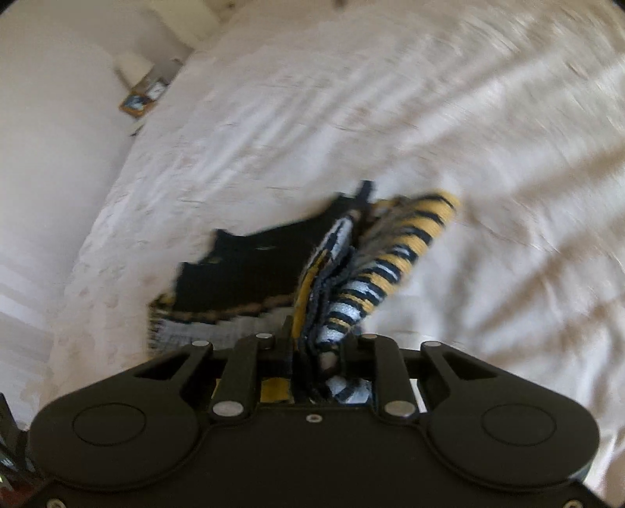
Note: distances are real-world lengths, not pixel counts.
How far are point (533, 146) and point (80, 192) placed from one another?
5.938 ft

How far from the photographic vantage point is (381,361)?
0.080 meters

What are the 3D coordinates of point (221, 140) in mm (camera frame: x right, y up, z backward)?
(-188, 234, -526)

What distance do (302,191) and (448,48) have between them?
337mm

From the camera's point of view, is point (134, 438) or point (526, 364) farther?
point (526, 364)

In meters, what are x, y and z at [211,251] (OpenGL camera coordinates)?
(-0.141, 0.010, -0.377)

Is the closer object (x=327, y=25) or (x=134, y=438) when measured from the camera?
(x=134, y=438)

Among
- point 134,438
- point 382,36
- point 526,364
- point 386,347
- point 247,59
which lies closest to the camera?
point 134,438

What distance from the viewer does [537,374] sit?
15.6cm

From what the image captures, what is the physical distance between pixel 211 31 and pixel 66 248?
1.400 metres

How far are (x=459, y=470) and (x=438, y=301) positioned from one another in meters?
0.196

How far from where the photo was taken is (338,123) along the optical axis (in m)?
0.370

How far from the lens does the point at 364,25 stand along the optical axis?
19.25 inches

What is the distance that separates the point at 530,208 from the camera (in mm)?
203

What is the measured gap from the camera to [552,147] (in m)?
0.206

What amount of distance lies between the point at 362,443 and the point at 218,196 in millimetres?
447

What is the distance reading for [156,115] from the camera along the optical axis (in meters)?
0.921

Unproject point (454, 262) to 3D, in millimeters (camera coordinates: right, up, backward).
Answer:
(115, -3, -224)

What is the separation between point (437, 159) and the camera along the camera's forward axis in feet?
0.885

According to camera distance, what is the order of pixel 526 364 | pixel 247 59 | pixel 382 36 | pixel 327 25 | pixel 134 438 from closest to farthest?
pixel 134 438
pixel 526 364
pixel 382 36
pixel 327 25
pixel 247 59

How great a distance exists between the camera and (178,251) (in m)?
0.432

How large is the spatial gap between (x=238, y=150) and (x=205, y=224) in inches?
5.89

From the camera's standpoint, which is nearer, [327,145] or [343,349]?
[343,349]
